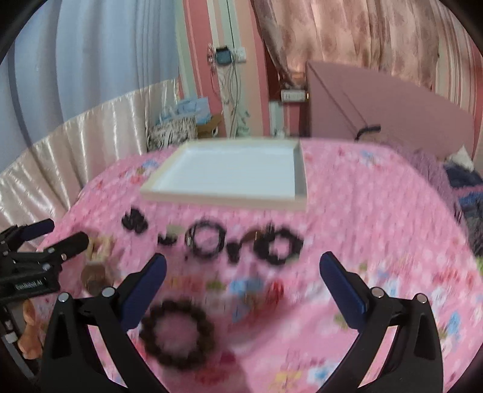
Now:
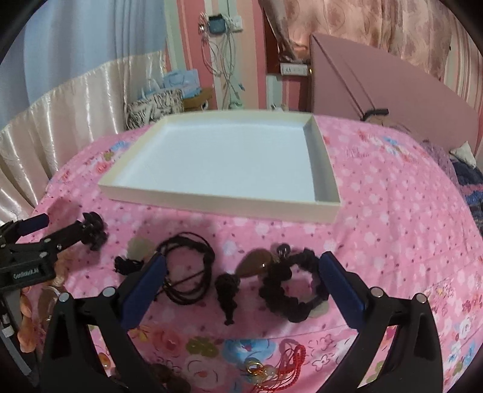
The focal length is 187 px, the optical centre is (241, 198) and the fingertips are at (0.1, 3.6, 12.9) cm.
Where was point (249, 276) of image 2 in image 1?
[247, 243]
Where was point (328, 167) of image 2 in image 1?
[304, 177]
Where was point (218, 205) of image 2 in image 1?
[229, 201]
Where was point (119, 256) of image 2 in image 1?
[160, 235]
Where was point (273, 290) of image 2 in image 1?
[263, 249]
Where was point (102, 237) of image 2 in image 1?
[144, 225]
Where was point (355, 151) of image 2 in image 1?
[331, 164]
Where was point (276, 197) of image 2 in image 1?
[268, 197]
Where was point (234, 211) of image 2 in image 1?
[239, 205]
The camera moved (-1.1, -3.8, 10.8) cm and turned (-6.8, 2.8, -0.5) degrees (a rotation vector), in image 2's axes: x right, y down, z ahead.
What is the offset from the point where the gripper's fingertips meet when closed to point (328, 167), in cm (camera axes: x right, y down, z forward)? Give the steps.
Same point in image 1: (304, 177)
Lens distortion: too large to triangulate
Depth by eye: about 21.5 cm
Right of the camera: about 10.9 cm
Down from the camera: about -3.9 cm
From the fingertips = (right, down, depth) - fingertips = (10.9, -3.9, 21.5) - (0.1, 3.6, 12.9) = (10.8, -7.5, 8.6) cm
Between the fingers? no
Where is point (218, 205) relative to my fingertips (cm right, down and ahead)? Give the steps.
Same point in image 1: (229, 201)
Lens distortion: small
Corrected for the turn = (229, 201) rotated by (6.8, -2.8, 0.5) degrees = (220, 179)
Parallax in y = 179 - 205 = -26 px
Pixels from centre = 179 - 198 = -19 px
Depth = (focal length * move down - pixels from centre * move ahead) / parallax = (187 * (-3.8) - (-19) * 10.8) / (-26) = (-710.6 - (-205.2)) / (-26) = -505.4 / (-26) = 19.4 cm
Right of the camera = (x - centre x) * depth / focal length = (218 - 241) * 19.4 / 187 = -2.4 cm
Down from the camera = (y - centre y) * depth / focal length = (205 - 198) * 19.4 / 187 = 0.7 cm
From the fingertips = (right, down, depth) - fingertips = (-2.4, 0.7, 19.4) - (0.1, 3.6, 12.9) = (-2.5, -2.9, 6.5) cm
Between the fingers? no
